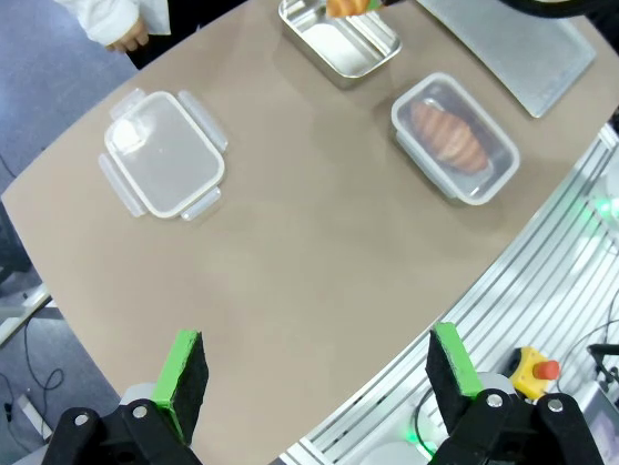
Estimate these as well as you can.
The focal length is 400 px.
### In this picture, how far from the camera is pixel (x=204, y=84) in cm?
Approximately 58.9 centimetres.

### camera to pixel (x=77, y=243) distance pls
I need it in cm.
Approximately 53.6 centimetres.

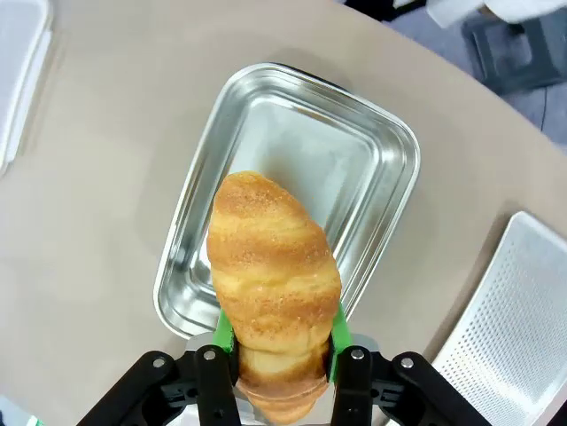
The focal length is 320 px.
### In this picture, how far from the camera is pixel (x=27, y=95) in cm?
Approximately 20.5 centimetres.

### camera to pixel (x=52, y=273) distance pls
I need it in cm.
Approximately 25.4 centimetres.

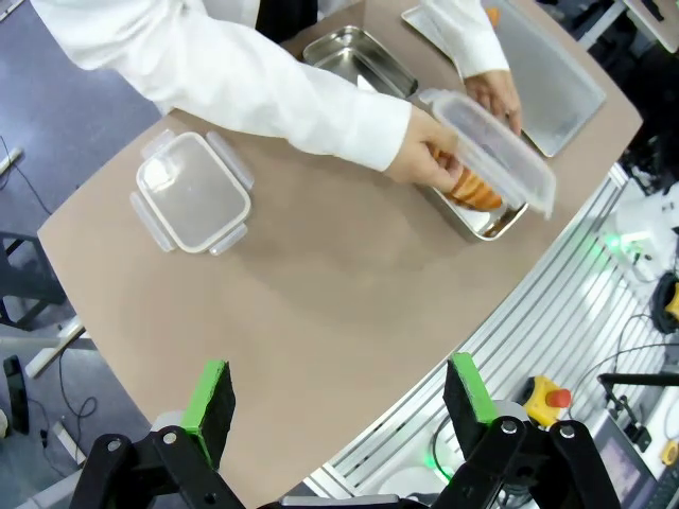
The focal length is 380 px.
### In this picture, how far from the camera is pixel (x=169, y=353) in cm?
Approximately 51.9 centimetres.

### camera to pixel (x=584, y=76) distance pls
I need it in cm.
Approximately 68.7 centimetres.

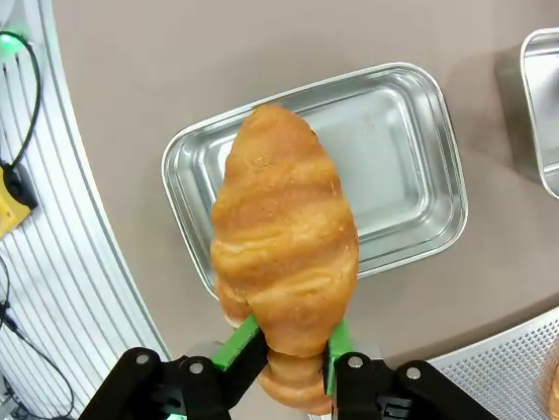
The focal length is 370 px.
### In this picture, how far from the camera is pixel (x=492, y=296) in cm?
Approximately 29.3 centimetres.

### camera to pixel (x=464, y=237) distance pls
I need it in cm.
Approximately 28.1 centimetres.

